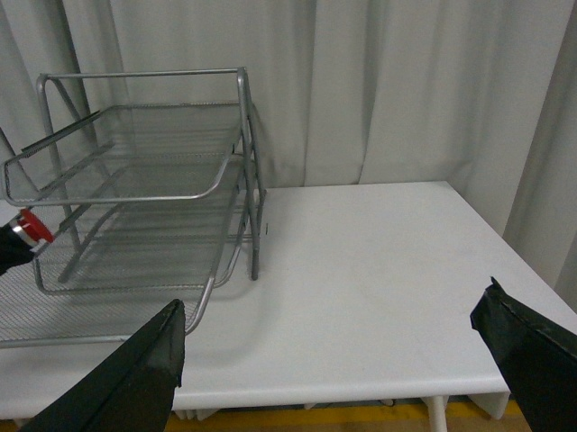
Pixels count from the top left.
How far off is the spot at column 370, row 391 from whoever took this picture?
=> around 35.8 centimetres
Need to know the nearer one: the spot at column 456, row 29 or the red cap @ column 35, row 226.
=> the red cap @ column 35, row 226
Please determine how far apart the spot at column 282, row 319 and the red cap @ column 35, row 226 are.
=> around 28.4 centimetres
